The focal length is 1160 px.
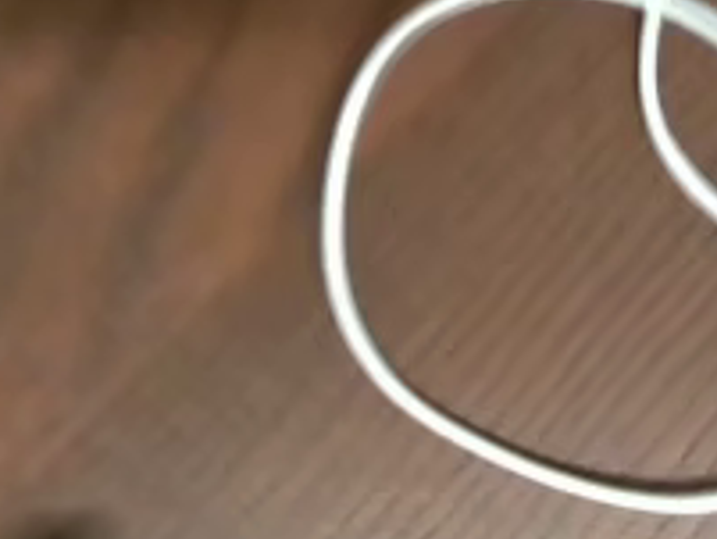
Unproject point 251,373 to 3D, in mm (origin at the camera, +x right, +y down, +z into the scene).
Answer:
(-19, 18, 211)

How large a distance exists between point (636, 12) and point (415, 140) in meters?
0.05

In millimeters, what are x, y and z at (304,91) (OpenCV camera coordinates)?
(-9, -32, 209)

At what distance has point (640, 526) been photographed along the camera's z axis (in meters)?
0.21

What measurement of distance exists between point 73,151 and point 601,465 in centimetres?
11.1

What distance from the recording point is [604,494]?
0.690ft

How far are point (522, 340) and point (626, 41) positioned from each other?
0.189ft

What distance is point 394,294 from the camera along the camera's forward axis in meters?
0.21

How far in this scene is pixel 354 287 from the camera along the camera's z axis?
0.689 ft

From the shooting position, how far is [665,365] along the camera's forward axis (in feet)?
0.69

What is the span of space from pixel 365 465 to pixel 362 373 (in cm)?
1.7

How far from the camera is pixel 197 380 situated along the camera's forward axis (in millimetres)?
212

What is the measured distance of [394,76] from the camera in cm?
20.8

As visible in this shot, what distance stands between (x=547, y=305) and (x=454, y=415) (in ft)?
0.09

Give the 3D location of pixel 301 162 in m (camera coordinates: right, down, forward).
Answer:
(-0.010, -0.019, 0.209)

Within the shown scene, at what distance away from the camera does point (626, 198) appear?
8.20 inches

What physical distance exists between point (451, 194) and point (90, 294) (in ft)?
0.22

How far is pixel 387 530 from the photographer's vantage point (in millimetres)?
212
